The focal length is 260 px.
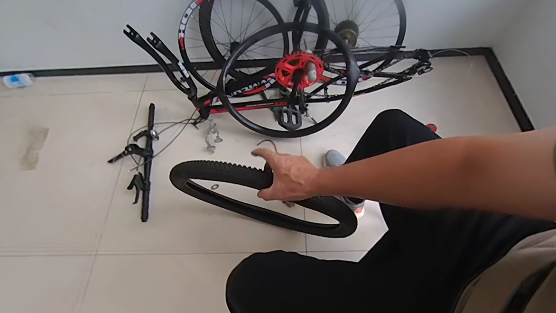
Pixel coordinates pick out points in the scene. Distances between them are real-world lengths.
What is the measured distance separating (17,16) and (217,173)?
1.40 m

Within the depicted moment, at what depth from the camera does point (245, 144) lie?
1.17m

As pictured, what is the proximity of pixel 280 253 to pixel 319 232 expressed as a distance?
1.278 ft

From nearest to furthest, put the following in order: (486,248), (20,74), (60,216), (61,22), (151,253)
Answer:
(486,248) < (151,253) < (60,216) < (61,22) < (20,74)

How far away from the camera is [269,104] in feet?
3.81

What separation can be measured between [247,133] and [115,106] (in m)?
0.68

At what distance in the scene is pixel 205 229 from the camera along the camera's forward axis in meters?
1.03

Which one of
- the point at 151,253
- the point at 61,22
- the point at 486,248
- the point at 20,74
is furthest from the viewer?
the point at 20,74

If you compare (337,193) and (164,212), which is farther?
(164,212)

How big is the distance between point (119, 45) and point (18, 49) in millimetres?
486

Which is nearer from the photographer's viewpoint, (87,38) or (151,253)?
(151,253)

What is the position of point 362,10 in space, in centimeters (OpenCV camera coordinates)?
(32.8, -56.5, 102.2)

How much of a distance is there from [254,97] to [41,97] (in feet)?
3.51

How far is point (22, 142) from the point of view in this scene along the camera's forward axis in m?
1.23

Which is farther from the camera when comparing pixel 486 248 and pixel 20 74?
pixel 20 74

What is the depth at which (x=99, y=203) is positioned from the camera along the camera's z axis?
3.575 ft

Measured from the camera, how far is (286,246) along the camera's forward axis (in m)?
0.99

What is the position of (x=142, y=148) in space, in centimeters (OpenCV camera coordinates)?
(-58.6, -3.6, 113.8)

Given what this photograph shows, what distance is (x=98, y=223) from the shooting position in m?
1.06

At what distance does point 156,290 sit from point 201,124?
683mm

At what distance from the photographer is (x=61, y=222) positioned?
107.1 centimetres

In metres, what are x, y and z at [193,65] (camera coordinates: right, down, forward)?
(-0.382, -0.412, 1.190)

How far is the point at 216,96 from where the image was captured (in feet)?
3.57
